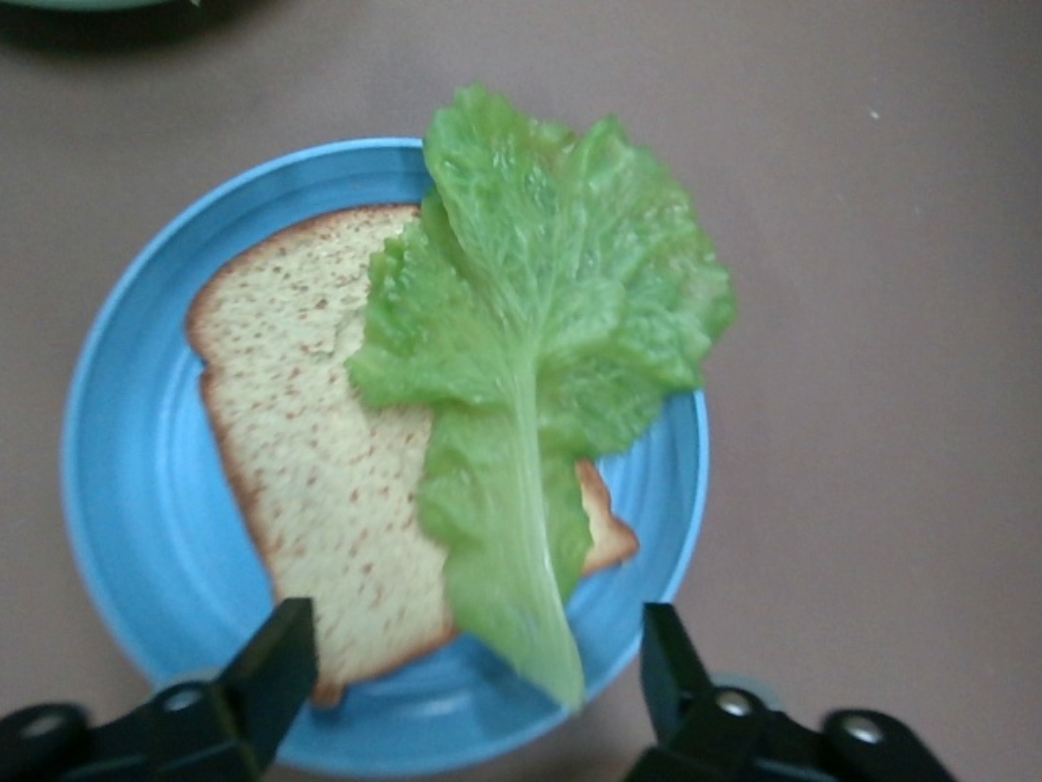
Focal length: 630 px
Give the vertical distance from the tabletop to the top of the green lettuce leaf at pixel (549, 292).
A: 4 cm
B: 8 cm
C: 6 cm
C
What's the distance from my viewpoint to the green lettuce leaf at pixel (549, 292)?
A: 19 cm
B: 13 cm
A
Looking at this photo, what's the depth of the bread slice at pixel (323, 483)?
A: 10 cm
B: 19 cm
B
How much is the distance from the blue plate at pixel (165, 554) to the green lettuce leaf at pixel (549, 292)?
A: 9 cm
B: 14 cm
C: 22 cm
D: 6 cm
B
